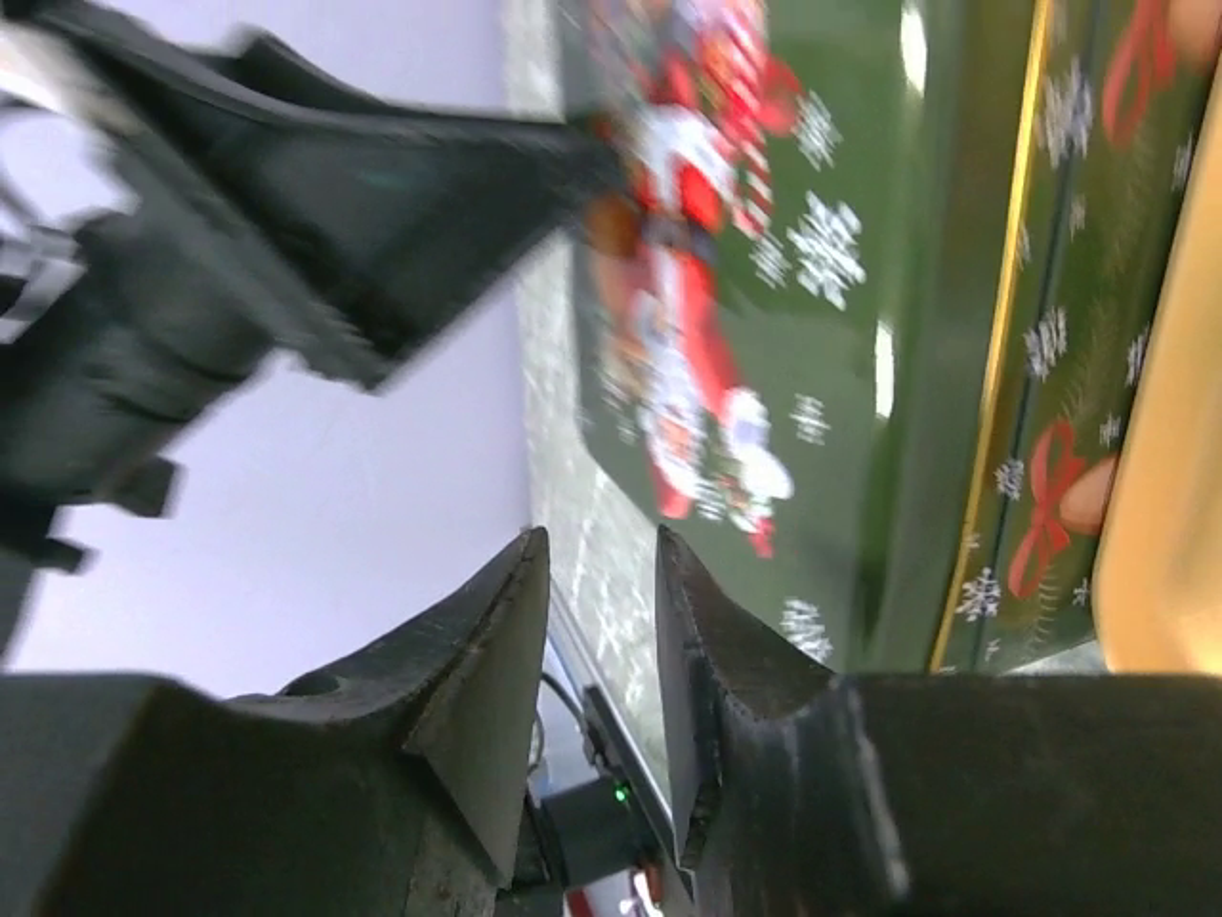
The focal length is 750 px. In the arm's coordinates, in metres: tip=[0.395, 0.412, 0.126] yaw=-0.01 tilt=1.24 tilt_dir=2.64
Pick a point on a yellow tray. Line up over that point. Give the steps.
Yellow tray: at (1156, 591)
Where the gripper would land: (771, 514)
Error right in the image ≈ 0.044 m
Error up in the image ≈ -0.008 m
Image right, in the arm's axes = (cos(yaw), sin(yaw)) = (cos(-0.01), sin(-0.01)) = (1.000, -0.010)
Image up, in the arm's axes = (-sin(yaw), cos(yaw)) = (0.010, 1.000)
Move = error right × image right + error up × image up = 0.044 × (1.000, -0.010) + (-0.008) × (0.010, 1.000) = (0.044, -0.008) m
Goal = tip + move = (0.395, 0.412) + (0.044, -0.008) = (0.439, 0.404) m
Length of the move = √(0.044² + (-0.008)²) = 0.045 m
Lined up already (within 0.02 m)? 0.045 ≥ 0.02, so no
